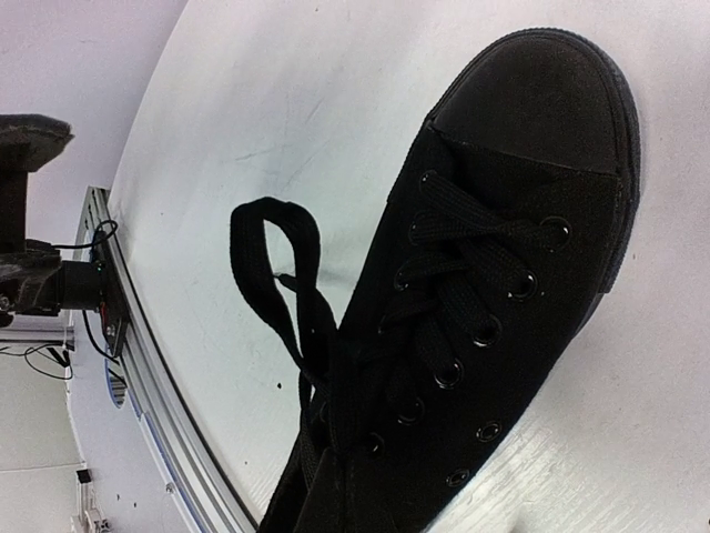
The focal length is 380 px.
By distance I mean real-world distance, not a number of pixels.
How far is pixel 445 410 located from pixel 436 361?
0.015 meters

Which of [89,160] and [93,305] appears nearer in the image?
[93,305]

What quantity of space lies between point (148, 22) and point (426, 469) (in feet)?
1.957

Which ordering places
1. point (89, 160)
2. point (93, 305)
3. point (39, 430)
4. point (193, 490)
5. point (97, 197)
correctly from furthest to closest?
point (39, 430), point (97, 197), point (89, 160), point (93, 305), point (193, 490)

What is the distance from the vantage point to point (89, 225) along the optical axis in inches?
20.84

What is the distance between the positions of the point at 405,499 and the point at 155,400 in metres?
0.300

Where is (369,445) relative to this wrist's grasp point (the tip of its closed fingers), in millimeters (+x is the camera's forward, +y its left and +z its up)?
(16, -5, -4)

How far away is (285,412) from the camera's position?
217 mm

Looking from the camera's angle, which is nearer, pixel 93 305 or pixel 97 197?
pixel 93 305

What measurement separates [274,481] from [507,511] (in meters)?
0.153

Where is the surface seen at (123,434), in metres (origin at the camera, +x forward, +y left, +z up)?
(0.391, 0.279, -0.209)

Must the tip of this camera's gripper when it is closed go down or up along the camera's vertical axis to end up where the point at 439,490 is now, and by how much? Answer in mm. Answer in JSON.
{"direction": "down", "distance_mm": 20}

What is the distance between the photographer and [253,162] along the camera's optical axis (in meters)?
0.258

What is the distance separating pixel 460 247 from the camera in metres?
0.109

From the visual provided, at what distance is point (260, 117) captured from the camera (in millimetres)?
259

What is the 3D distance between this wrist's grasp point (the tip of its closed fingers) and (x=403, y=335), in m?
0.038

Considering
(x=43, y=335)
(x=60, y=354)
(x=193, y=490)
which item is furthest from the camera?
(x=60, y=354)

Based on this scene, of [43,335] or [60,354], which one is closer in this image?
[43,335]

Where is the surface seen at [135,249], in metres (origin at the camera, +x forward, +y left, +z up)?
(0.408, 0.251, 0.022)

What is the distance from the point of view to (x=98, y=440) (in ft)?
1.591

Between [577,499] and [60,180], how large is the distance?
0.677 m

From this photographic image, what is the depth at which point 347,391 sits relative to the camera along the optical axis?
4.08 inches

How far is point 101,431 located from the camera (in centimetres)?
46.8

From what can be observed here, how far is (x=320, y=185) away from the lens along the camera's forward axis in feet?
0.695

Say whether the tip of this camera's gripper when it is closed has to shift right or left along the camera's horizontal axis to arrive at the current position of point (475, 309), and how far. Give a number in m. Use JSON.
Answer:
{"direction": "right", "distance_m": 0.033}

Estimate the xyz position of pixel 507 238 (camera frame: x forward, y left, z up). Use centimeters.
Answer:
(9.7, -4.4, 0.8)

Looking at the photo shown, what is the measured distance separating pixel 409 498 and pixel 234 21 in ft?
1.306
